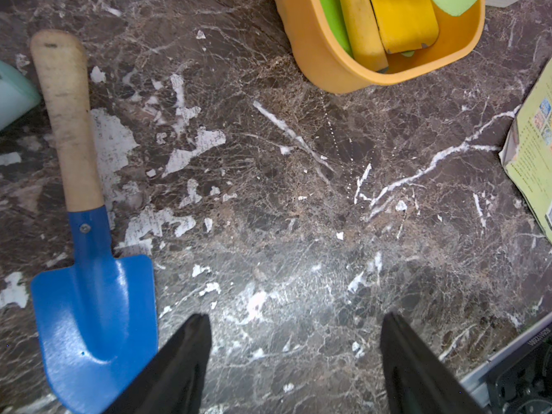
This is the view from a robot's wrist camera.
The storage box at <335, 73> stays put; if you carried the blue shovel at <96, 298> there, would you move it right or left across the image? right
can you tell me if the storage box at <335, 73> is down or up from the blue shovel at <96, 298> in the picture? up
